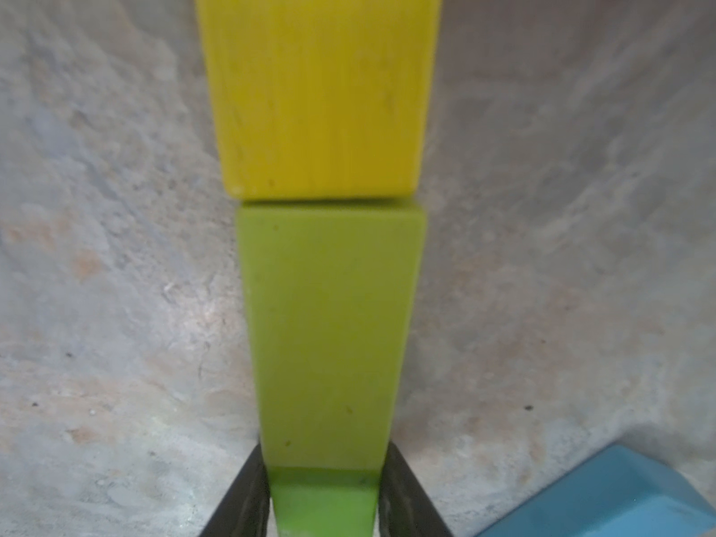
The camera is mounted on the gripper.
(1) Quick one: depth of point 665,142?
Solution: It's about 6.2 cm away.
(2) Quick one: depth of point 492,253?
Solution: It's about 6.9 cm away.
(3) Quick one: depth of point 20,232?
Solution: It's about 5.7 cm away.
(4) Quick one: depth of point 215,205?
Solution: It's about 5.9 cm away.
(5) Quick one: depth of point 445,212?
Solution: It's about 6.4 cm away.
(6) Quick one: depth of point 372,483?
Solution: It's about 7.7 cm away.
